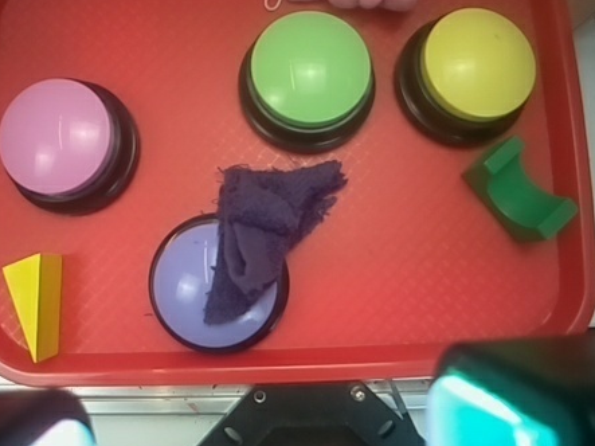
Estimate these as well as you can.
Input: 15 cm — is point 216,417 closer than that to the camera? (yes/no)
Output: No
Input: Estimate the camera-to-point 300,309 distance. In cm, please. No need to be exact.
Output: About 28 cm
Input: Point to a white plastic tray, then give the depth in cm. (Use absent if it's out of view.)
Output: absent
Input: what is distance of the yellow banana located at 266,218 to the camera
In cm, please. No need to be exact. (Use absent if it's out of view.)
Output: absent
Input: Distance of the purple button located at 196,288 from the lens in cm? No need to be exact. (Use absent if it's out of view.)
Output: About 24 cm
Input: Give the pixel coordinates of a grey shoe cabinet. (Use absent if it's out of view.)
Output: absent
